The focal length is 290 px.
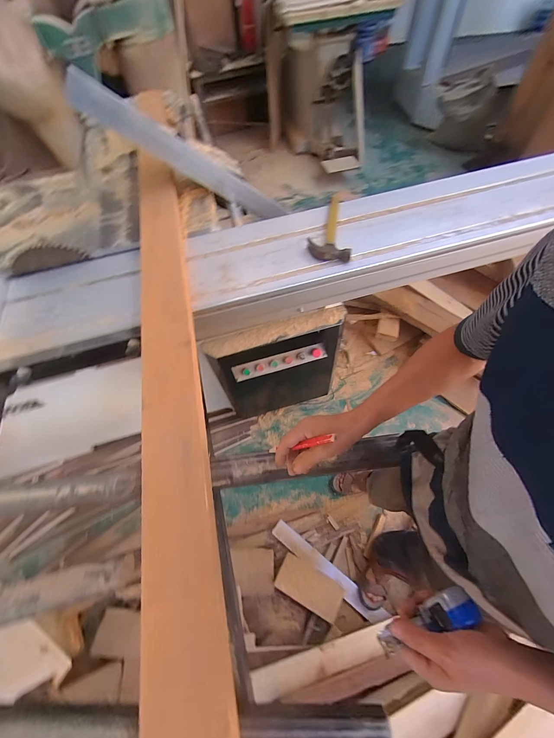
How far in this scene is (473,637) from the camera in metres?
0.320

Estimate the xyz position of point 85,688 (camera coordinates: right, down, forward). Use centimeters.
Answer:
(-64.1, 107.1, 96.1)

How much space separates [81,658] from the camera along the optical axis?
40.62 inches

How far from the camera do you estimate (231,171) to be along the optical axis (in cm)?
104.8

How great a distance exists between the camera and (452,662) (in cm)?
31.0

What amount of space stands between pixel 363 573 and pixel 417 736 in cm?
41.7

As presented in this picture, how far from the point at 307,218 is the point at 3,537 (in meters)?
1.854

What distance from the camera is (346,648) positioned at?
3.019 ft

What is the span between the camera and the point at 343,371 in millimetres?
1577

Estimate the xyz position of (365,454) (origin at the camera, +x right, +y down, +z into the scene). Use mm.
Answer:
(178, 172, 572)

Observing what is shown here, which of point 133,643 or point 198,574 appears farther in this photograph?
point 133,643

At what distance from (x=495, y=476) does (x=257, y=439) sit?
1230 millimetres

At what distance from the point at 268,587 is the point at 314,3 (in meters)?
3.227

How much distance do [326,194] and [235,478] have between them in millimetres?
2667

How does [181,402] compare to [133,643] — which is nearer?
[181,402]

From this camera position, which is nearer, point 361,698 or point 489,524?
point 489,524

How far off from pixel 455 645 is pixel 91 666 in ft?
4.364

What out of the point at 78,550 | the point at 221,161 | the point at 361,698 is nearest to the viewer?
the point at 361,698

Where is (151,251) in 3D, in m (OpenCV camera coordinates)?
(-0.380, -0.357, 0.866)

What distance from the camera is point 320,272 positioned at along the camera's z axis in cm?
83.5

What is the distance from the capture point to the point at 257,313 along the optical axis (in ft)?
2.969

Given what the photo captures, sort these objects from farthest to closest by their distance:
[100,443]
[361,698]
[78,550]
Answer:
[100,443] > [78,550] > [361,698]

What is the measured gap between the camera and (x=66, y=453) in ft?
4.501
